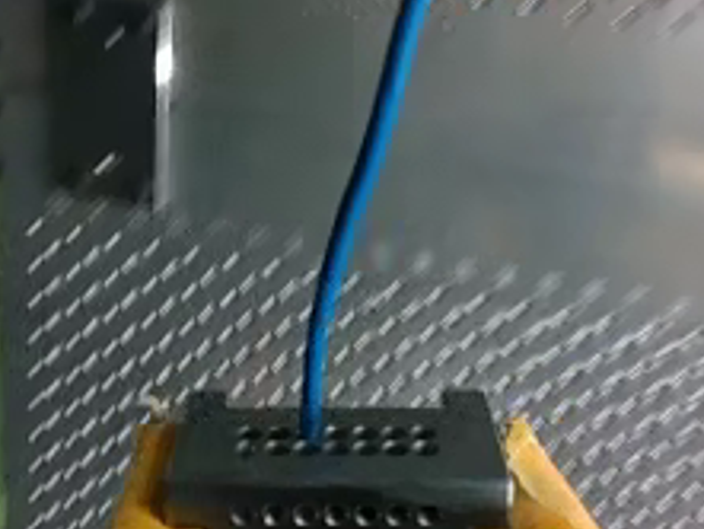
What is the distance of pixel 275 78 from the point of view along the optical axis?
437 millimetres

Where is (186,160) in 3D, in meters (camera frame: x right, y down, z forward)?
(-0.078, -0.049, 0.454)

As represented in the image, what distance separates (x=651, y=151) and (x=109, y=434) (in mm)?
308

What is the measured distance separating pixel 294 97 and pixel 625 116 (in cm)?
14.6

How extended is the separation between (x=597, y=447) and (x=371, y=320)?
0.424 feet

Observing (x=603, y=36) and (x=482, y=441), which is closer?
(x=482, y=441)

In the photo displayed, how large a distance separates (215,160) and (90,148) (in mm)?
59

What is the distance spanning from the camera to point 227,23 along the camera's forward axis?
432mm

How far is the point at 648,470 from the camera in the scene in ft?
1.563

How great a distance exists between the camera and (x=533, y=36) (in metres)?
0.419

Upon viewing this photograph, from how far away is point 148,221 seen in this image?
466mm

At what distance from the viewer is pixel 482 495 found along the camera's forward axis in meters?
0.110

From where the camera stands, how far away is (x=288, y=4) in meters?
0.426

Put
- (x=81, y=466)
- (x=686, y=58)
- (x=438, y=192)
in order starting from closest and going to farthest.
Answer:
(x=686, y=58)
(x=438, y=192)
(x=81, y=466)

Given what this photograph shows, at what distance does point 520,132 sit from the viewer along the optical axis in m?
0.432

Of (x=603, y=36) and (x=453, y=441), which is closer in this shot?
(x=453, y=441)

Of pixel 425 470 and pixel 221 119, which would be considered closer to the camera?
pixel 425 470

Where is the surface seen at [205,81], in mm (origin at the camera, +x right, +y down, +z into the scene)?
(-67, -83, 441)

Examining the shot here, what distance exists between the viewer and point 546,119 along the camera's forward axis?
0.429m

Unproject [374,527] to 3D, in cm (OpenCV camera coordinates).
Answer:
(0.3, 3.1, 11.0)

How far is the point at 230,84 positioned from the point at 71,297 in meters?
0.139

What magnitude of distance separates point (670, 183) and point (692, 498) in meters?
0.162

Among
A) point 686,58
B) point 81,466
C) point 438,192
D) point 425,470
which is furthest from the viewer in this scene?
point 81,466
